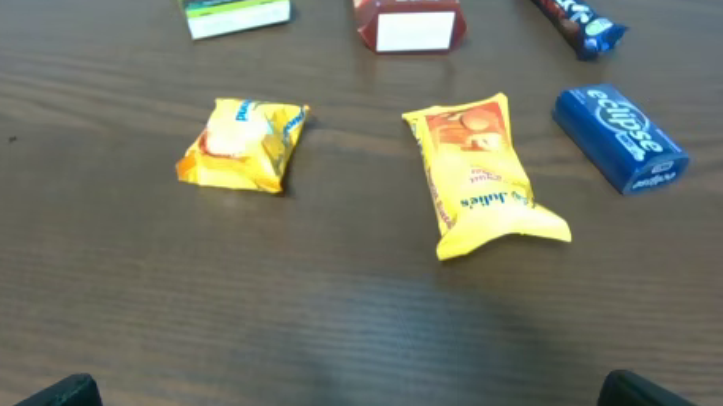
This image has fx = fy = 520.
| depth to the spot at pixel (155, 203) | 28 cm |
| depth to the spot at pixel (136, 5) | 42 cm |
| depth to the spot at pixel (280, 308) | 24 cm |
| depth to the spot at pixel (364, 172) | 31 cm |
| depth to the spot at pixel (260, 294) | 24 cm |
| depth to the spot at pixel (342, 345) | 23 cm |
